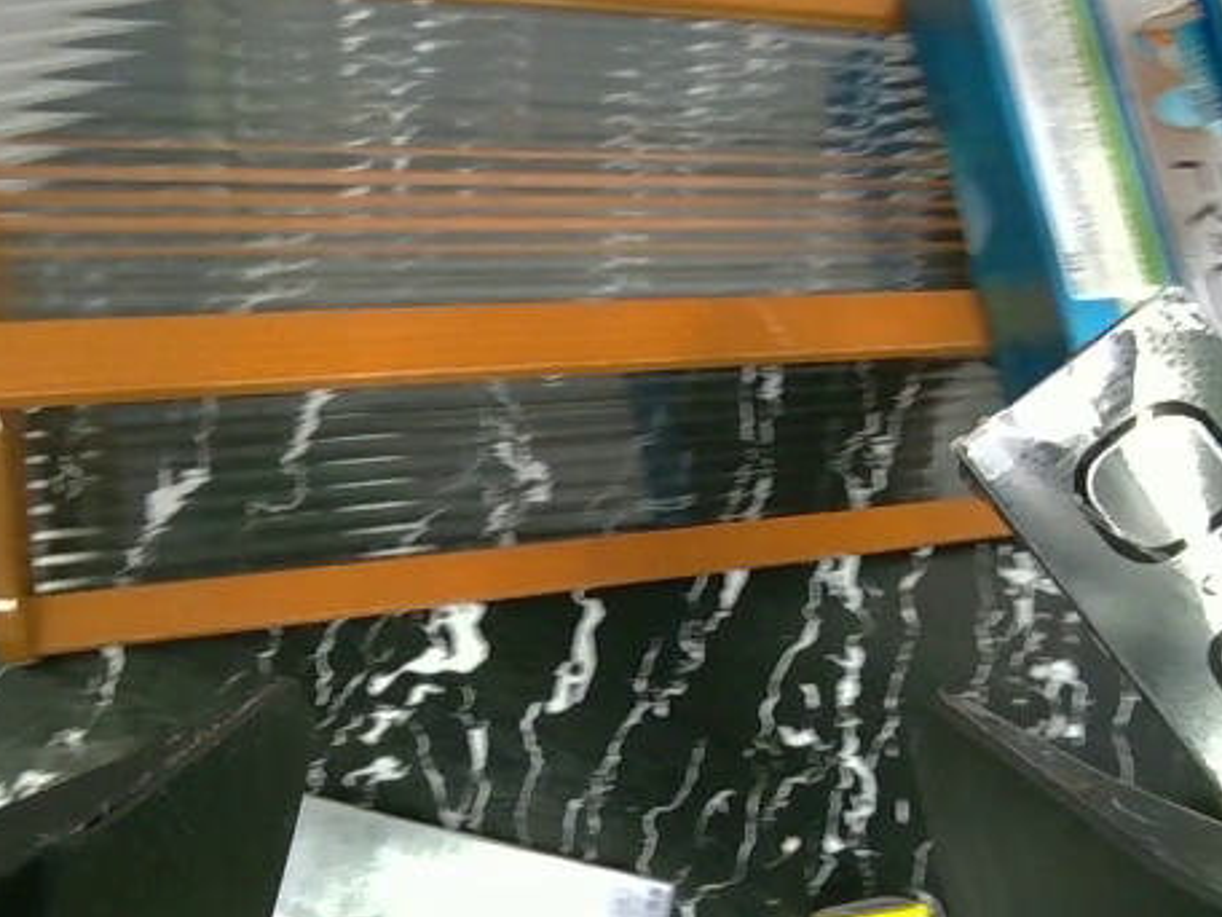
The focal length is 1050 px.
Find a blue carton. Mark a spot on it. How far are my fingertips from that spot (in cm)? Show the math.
Where the fingertips would meet: at (617, 722), depth ≈ 14.9 cm
Blue carton: at (1065, 239), depth ≈ 32.2 cm
Forward = object depth - fingertip depth = 32.2 - 14.9 = 17.3 cm
Right of the fingertips ≈ 13.7 cm
Down from the fingertips ≈ -12.7 cm
Total distance = √(forward² + right² + down²) = √(17.3² + 13.7² + (-12.7)²) = 25.5 cm
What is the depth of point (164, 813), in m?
0.101
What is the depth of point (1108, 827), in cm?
9.5
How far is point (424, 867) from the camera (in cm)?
37.8
